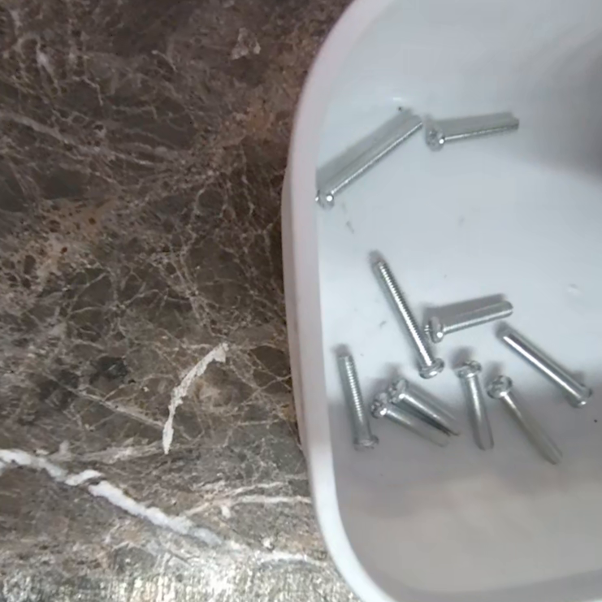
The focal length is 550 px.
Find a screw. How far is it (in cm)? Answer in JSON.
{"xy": [432, 365], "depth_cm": 19.2}
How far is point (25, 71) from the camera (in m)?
0.16
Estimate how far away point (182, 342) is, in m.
0.18
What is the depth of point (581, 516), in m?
0.21
